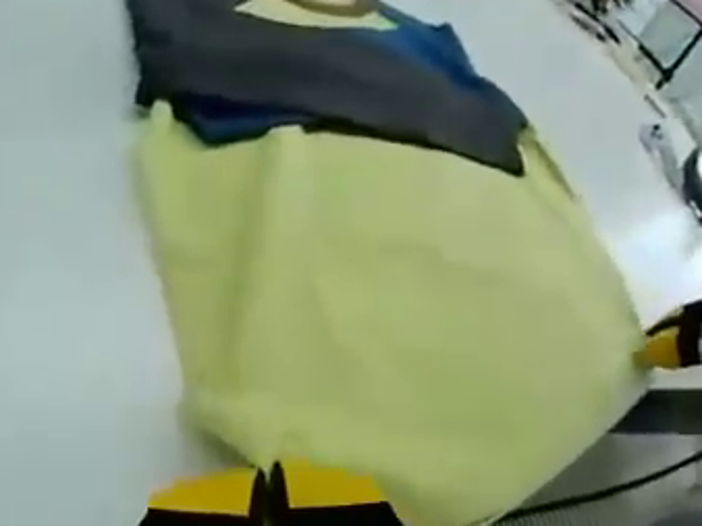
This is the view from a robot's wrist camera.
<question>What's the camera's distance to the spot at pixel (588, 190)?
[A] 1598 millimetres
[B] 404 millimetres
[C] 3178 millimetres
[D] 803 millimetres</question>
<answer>[B] 404 millimetres</answer>
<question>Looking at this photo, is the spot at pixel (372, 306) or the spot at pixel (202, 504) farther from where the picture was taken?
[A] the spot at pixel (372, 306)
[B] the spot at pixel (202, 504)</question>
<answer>[A] the spot at pixel (372, 306)</answer>
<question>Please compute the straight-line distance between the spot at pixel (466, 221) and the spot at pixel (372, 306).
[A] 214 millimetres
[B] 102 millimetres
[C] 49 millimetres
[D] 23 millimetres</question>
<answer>[B] 102 millimetres</answer>
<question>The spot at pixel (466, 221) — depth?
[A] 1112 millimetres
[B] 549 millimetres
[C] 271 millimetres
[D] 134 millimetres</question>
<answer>[C] 271 millimetres</answer>
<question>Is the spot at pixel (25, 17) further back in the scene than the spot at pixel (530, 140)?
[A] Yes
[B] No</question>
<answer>[B] No</answer>
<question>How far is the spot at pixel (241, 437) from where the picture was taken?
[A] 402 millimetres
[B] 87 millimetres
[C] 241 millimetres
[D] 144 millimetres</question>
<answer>[D] 144 millimetres</answer>
